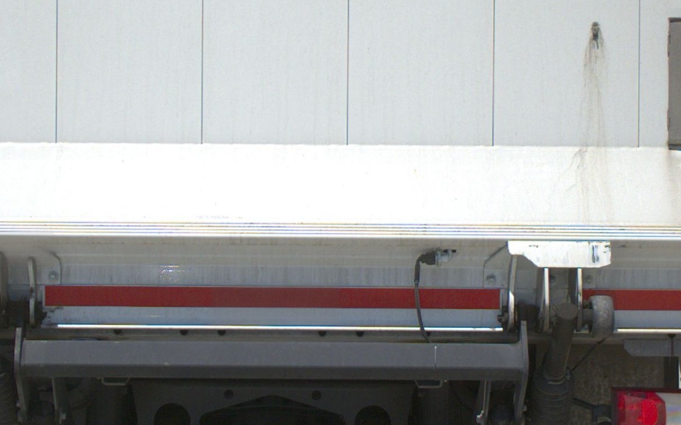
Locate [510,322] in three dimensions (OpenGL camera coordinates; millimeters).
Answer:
(411, -266, -4731)

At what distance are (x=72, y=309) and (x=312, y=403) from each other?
2.67 ft

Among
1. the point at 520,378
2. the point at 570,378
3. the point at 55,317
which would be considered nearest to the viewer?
the point at 55,317

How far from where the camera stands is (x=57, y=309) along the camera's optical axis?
4617 mm

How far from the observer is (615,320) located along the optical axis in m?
4.71

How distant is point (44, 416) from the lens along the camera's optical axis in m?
6.93

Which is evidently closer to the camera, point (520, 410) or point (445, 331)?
point (445, 331)

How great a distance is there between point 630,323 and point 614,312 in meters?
0.07

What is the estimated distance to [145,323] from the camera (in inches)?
182

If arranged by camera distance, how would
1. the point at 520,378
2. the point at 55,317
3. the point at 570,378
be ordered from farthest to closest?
the point at 520,378 → the point at 570,378 → the point at 55,317

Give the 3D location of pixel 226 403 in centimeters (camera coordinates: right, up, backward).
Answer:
(-30, -50, -510)

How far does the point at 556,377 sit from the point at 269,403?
110cm

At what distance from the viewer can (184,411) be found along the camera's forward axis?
16.8 feet

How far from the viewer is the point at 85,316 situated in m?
4.63

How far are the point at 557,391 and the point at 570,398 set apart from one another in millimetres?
592

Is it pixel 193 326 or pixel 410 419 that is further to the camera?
pixel 410 419

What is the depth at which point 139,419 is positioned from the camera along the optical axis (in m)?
5.28

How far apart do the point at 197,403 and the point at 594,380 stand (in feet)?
3.41

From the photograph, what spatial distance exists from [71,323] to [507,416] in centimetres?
236

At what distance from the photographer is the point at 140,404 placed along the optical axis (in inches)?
200

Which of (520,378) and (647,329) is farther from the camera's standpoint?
(520,378)

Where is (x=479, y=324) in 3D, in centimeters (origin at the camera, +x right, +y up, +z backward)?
(33, -27, -469)

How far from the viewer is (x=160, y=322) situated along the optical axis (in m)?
4.63
